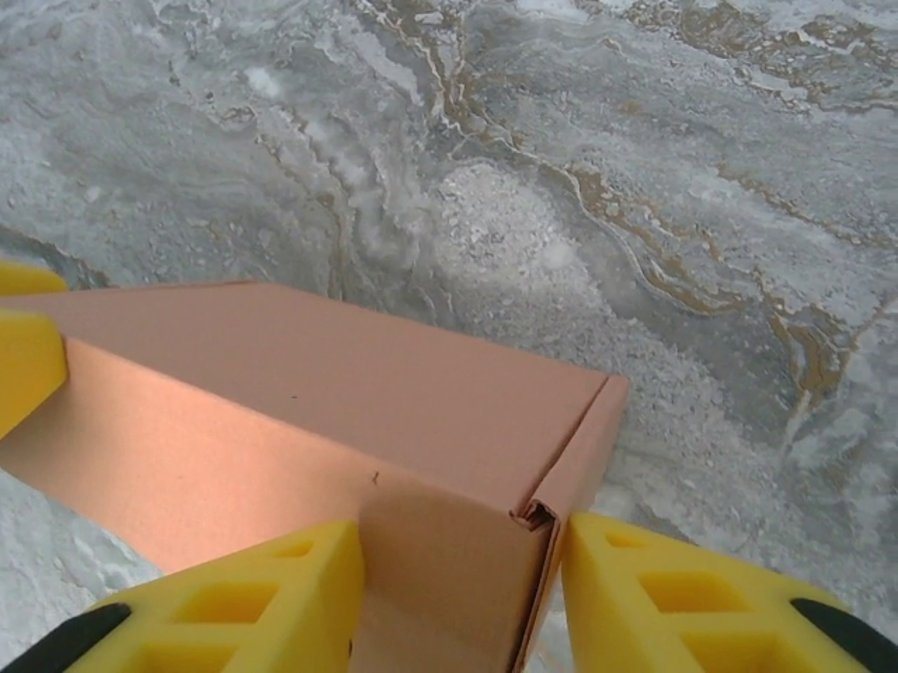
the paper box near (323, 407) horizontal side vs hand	left
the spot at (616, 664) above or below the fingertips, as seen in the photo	below
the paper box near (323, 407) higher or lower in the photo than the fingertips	higher
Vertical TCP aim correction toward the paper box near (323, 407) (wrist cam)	up
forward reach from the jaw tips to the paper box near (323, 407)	2 cm
